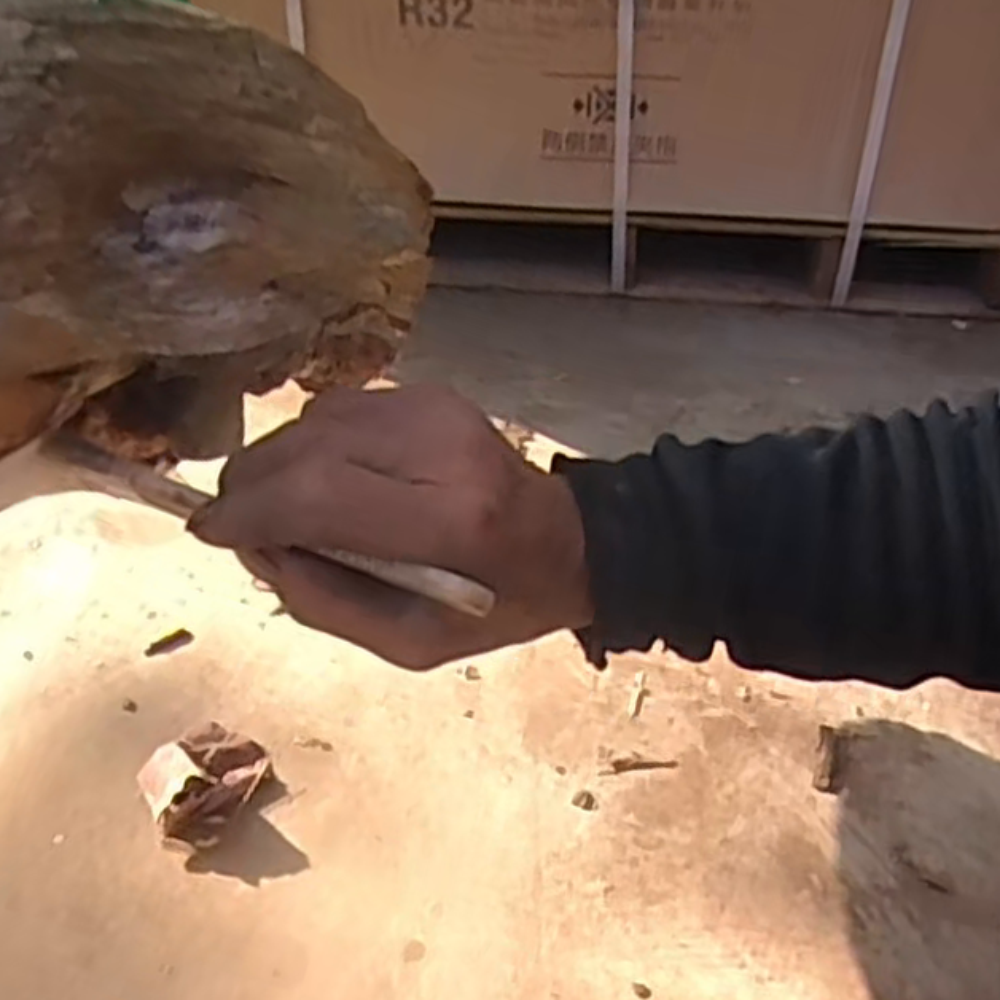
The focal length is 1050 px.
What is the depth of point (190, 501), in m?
0.32
